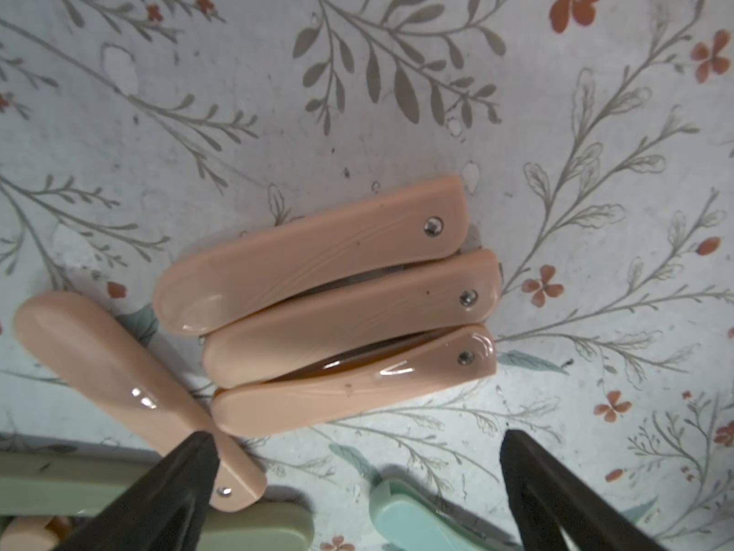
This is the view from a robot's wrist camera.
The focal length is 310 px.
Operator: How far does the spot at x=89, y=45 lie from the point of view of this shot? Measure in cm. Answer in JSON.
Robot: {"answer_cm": 8}
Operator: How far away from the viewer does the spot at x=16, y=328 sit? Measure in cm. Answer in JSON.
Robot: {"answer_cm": 9}
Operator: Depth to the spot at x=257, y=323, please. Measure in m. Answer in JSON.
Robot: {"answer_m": 0.10}
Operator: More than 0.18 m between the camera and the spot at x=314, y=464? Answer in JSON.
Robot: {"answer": false}
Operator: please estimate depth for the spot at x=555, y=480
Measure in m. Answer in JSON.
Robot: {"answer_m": 0.07}
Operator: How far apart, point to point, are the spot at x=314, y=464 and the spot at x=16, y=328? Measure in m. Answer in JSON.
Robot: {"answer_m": 0.11}
